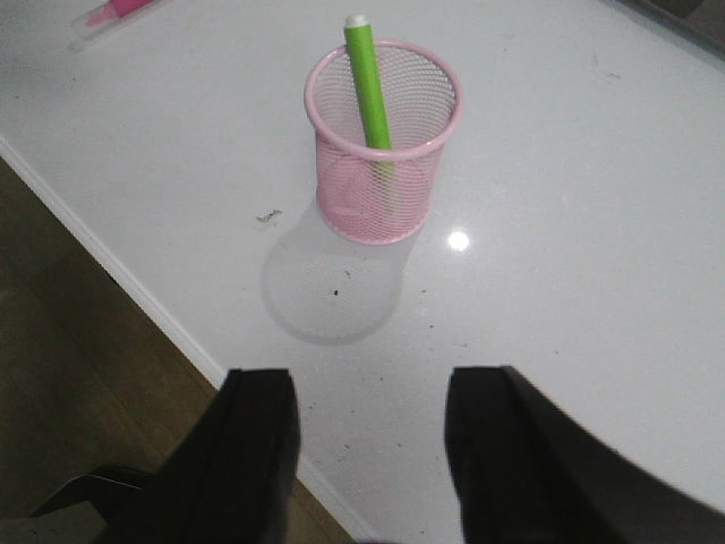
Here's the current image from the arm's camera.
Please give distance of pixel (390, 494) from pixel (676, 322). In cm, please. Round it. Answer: 21
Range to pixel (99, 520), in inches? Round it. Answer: 32
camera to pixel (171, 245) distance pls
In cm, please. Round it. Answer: 37
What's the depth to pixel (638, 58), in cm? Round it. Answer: 47
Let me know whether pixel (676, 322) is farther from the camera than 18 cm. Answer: Yes.
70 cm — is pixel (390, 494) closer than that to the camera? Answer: Yes.
